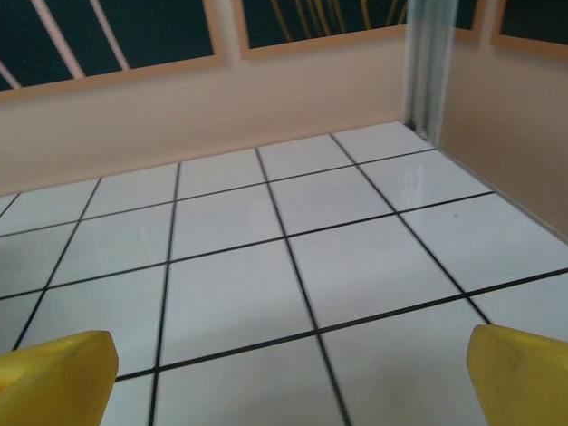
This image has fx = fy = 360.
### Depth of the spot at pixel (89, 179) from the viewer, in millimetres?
482

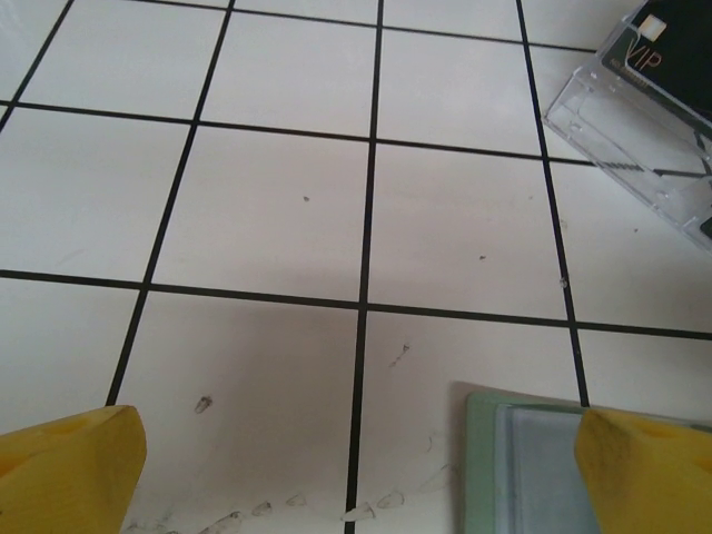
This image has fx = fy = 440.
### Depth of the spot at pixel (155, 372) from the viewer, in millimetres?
183

